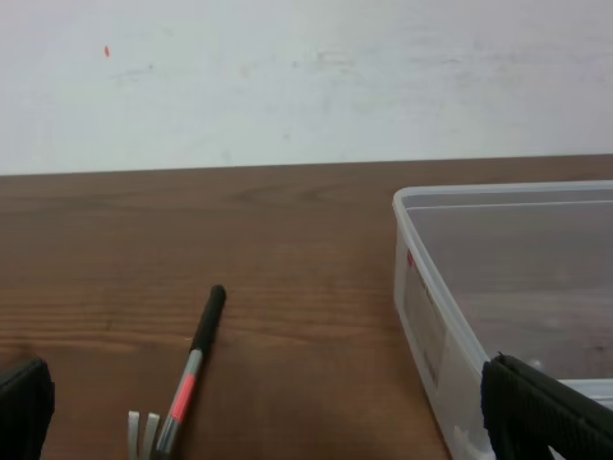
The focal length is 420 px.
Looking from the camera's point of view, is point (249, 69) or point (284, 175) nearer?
point (249, 69)

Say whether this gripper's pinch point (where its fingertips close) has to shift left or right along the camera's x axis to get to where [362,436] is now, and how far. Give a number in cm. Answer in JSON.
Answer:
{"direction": "right", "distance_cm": 4.2}

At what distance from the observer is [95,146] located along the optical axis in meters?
0.569

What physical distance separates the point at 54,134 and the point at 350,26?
0.426 m

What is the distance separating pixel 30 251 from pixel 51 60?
253 millimetres

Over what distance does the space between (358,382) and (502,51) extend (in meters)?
0.461

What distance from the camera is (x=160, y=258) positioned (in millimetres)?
420

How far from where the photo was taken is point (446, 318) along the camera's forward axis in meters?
0.213

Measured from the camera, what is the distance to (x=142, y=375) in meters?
0.299

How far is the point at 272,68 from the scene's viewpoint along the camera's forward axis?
1.733ft

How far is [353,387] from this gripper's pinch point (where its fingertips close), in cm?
21.8

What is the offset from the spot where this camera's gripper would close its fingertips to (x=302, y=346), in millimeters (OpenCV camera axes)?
(3, 57, 230)

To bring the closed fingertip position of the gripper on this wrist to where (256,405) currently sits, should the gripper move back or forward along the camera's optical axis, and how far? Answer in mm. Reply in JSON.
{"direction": "forward", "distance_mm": 185}

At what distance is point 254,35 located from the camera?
0.507m

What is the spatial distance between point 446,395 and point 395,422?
0.146 ft

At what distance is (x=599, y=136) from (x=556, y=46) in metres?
0.154

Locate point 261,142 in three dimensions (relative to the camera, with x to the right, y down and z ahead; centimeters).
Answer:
(-6.5, -12.3, 58.1)

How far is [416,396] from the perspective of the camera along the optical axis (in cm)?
29.0

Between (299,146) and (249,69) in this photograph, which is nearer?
(249,69)

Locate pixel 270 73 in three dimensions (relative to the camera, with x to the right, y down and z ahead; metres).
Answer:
(-0.048, -0.202, 0.532)

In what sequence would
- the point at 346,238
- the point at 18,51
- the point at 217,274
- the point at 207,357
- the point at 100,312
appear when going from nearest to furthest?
the point at 207,357
the point at 100,312
the point at 217,274
the point at 346,238
the point at 18,51

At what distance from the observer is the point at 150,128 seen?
1.838ft

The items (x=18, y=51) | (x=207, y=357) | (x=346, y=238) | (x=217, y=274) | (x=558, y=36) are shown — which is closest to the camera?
(x=207, y=357)

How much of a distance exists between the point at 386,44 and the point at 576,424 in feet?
1.740

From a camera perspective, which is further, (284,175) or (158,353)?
(284,175)

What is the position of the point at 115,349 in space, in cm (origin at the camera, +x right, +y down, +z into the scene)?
(-15.2, 9.5, 31.8)

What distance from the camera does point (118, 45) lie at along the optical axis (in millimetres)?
502
